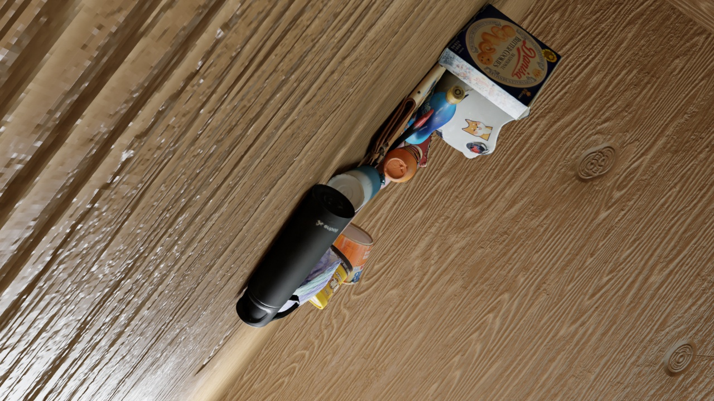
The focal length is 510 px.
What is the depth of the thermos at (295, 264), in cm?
75.0
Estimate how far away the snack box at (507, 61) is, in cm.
94.8
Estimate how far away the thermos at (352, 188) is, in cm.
88.2
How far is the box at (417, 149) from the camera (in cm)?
124.4
